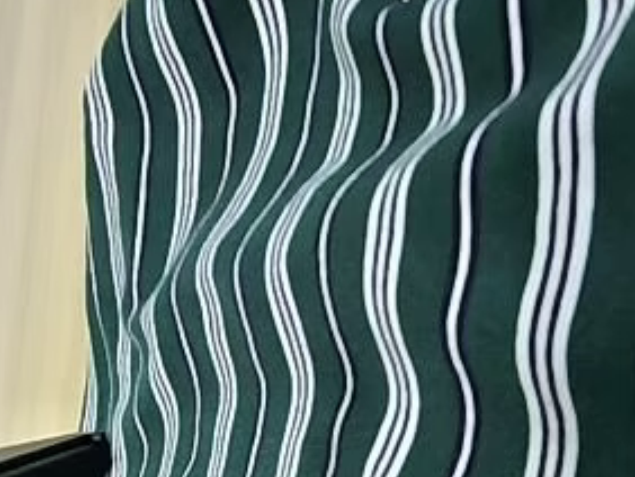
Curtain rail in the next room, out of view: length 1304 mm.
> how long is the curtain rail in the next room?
1304 mm
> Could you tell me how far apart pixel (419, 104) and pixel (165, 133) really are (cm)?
11.7 centimetres
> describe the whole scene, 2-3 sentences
Dark green fabric with white and near-black stripes fills most of the frame, and the stripes bend in waves where it's rumpled. A pale tan surface shows along the left side. A dark piece, probably a gripper finger, pokes in at the bottom left corner.
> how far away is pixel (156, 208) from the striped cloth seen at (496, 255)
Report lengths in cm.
15.7 centimetres
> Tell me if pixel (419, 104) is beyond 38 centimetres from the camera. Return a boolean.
false
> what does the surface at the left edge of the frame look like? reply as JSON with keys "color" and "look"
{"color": "light tan", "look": "smooth, wood-like"}
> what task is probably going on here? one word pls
Folding
